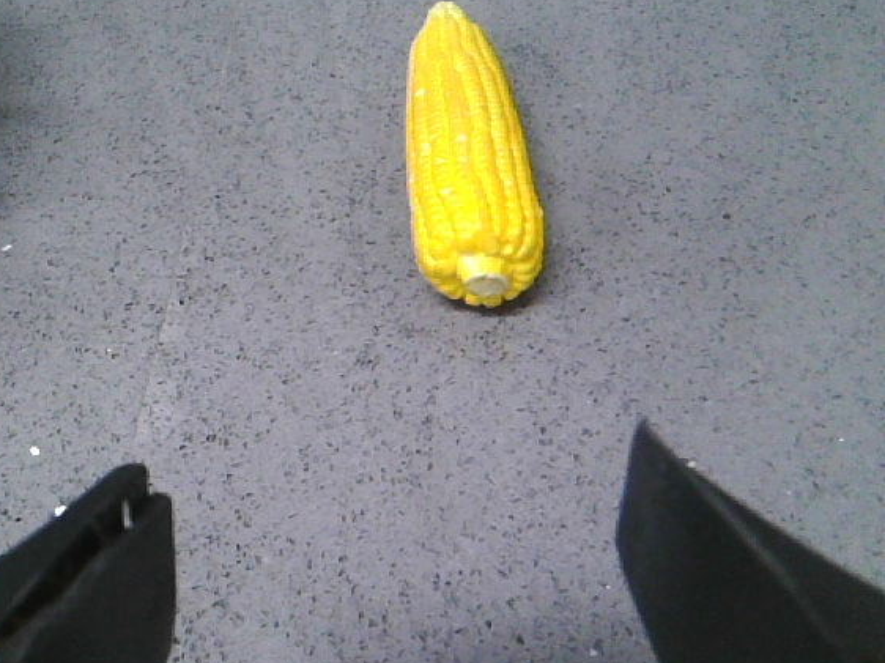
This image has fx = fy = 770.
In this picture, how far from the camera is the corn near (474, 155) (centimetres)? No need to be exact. 30
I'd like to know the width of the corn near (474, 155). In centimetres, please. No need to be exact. 5
